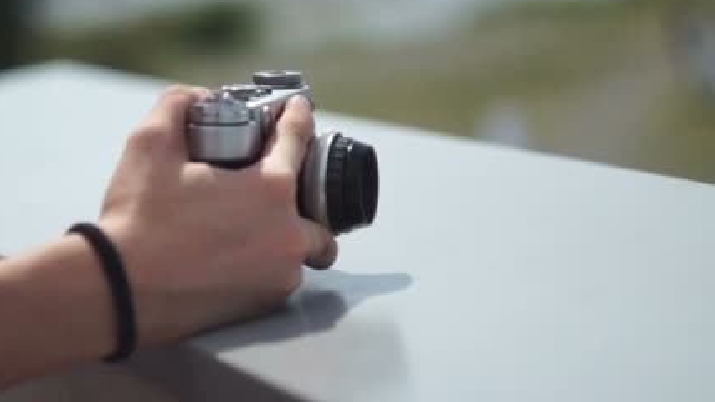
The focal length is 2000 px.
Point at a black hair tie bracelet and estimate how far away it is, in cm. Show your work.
Location: (116, 288)
Edges: (96, 226), (131, 354)
Size in the image = √((131 − 96)² + (354 − 226)²) = 133 px
Real size ≈ 5.7 cm
Distance = focal length × real size / size in the image = 2000 × 5.7 / 133 = 85.7 cm
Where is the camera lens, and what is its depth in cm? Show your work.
Location: (339, 183)
Edges: (337, 133), (340, 233)
Size in the image = √((340 − 337)² + (233 − 133)²) = 100 px
Real size ≈ 4.7 cm
Distance = focal length × real size / size in the image = 2000 × 4.7 / 100 = 94.0 cm
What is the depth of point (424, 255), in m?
1.004
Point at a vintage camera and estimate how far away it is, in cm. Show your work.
Location: (324, 161)
Edges: (196, 101), (375, 205)
Size in the image = √((375 − 196)² + (205 − 101)²) = 207 px
Real size ≈ 9.6 cm
Distance = focal length × real size / size in the image = 2000 × 9.6 / 207 = 92.8 cm
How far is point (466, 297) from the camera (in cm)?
93.8
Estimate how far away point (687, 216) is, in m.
1.034
